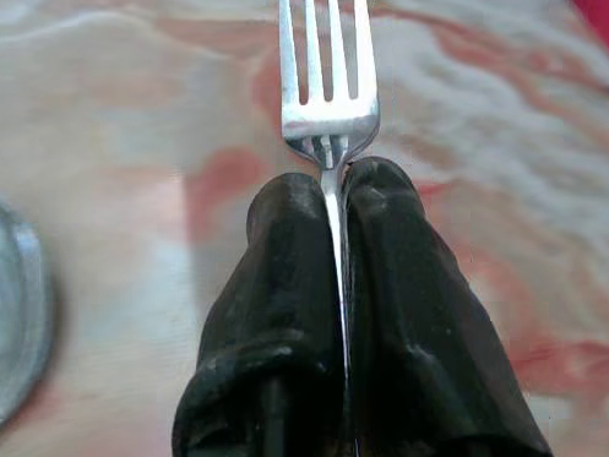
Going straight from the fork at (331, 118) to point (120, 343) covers 77mm.
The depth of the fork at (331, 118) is 117mm.
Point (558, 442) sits 134mm from the camera.
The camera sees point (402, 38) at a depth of 231mm.
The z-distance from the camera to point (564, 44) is 255mm.
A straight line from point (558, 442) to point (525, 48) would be 191mm long.
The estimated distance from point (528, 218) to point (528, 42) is 119mm.
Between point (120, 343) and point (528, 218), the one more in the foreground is point (120, 343).
